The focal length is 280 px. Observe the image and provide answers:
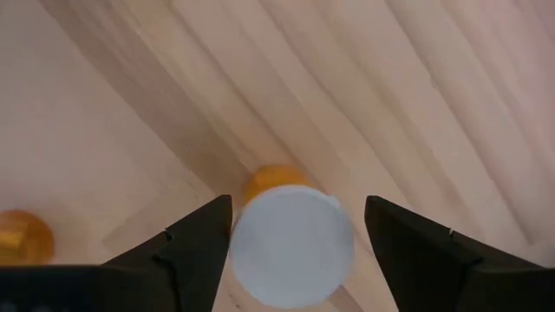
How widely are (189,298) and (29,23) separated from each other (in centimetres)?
16.4

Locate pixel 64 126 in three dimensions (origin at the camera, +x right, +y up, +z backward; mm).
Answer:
(-114, 17, -150)

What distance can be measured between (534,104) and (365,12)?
0.391 ft

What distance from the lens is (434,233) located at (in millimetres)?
73

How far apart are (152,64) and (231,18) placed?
0.049 meters

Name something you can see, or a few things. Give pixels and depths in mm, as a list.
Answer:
- orange bottle (292, 245): 96 mm

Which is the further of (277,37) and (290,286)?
(277,37)

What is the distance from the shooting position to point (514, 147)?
0.569ft

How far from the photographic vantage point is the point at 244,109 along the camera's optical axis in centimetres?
15.6

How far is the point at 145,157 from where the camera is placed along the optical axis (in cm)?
15.6

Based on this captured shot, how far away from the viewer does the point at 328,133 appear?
6.39 inches

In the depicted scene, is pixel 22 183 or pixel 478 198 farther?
pixel 478 198

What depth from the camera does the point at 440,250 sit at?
0.066 meters

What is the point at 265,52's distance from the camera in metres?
0.153

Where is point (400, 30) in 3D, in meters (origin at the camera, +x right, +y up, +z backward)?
(0.069, 0.072, -0.157)

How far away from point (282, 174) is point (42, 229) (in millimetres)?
137

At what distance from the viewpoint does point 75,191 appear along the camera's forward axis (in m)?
0.156

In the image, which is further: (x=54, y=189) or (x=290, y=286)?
(x=54, y=189)
